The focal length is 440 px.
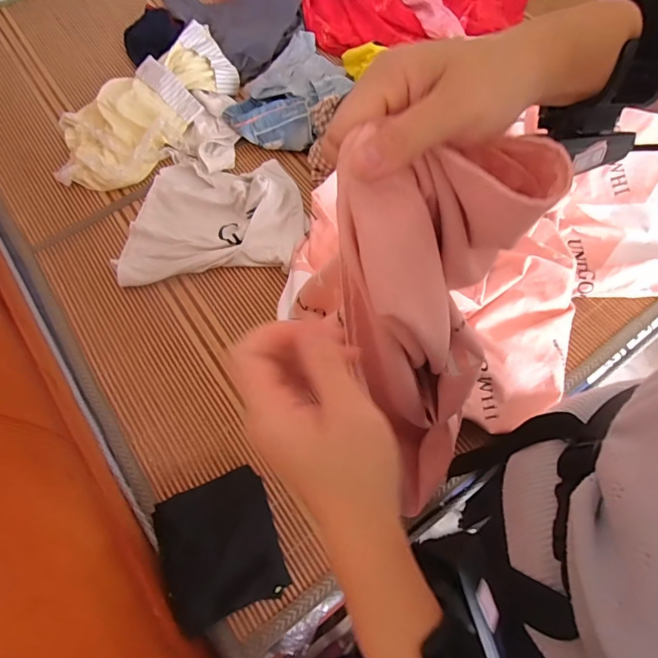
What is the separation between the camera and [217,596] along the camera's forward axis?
607 millimetres

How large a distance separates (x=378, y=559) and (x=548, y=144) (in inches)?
8.67

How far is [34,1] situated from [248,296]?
1300 mm

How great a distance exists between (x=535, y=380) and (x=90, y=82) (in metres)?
1.33

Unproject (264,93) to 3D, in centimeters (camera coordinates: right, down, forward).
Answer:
(-15.6, -56.9, 106.0)

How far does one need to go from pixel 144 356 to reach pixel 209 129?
57.7cm

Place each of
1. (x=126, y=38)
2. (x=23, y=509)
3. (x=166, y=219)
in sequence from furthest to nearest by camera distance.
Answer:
(x=126, y=38) > (x=166, y=219) > (x=23, y=509)

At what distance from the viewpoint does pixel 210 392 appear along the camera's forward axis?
808 mm

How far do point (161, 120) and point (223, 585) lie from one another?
3.199 feet

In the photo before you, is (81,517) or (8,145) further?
(8,145)

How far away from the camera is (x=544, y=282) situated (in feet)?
2.60

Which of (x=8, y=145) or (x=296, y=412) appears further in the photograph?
(x=8, y=145)

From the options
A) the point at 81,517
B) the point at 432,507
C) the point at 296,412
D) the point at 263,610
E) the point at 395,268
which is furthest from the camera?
the point at 432,507

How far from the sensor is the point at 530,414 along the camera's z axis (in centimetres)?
72.2

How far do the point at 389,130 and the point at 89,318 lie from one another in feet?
2.74

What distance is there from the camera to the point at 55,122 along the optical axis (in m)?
1.13

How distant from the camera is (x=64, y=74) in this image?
1.19 m

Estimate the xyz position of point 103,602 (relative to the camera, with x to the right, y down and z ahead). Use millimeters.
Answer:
(-236, 287, 459)

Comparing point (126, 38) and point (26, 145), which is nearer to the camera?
point (26, 145)

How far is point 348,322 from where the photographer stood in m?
0.34

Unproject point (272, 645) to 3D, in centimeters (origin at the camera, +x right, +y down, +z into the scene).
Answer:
(-7.9, 44.6, 61.7)

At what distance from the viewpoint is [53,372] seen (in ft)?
2.46

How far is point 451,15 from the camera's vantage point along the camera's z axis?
112.8 centimetres
